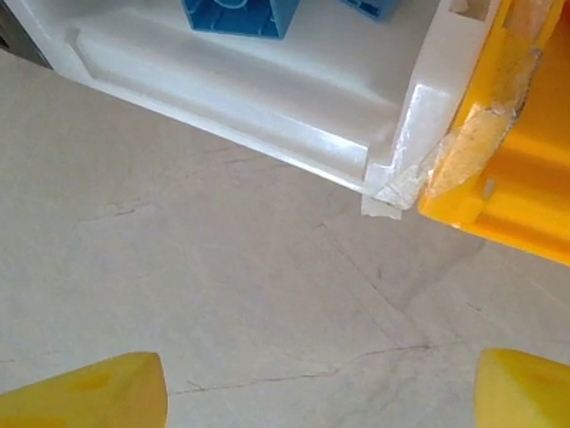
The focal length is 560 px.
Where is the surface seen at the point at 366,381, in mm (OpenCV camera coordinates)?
(31, 63, 215)

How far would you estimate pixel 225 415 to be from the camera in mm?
240

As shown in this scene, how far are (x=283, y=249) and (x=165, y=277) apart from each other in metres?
0.05

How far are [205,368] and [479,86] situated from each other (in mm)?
176

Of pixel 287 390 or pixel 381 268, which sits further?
pixel 287 390

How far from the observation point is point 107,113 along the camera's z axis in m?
0.21

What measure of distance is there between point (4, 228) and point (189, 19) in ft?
0.45

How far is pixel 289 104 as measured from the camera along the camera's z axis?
147 mm

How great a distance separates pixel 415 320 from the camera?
201 mm

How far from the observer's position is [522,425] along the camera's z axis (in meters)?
0.07

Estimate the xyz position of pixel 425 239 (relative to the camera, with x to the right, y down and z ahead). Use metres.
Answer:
(0.048, 0.009, 0.191)

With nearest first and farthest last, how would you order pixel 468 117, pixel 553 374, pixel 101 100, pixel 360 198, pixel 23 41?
pixel 553 374
pixel 468 117
pixel 23 41
pixel 360 198
pixel 101 100

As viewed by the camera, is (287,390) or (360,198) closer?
(360,198)

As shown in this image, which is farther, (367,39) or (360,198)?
(360,198)

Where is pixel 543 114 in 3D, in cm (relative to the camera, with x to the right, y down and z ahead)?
(7.7, -2.9, 16.1)

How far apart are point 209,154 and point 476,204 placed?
0.345 feet

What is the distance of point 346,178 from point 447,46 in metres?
0.06

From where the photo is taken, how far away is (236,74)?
0.499 ft

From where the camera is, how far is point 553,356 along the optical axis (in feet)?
0.62

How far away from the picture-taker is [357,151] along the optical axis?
0.475 feet

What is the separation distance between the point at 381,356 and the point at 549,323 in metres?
0.06

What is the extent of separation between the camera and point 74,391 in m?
0.08

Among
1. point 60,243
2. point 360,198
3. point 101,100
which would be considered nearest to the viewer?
point 360,198
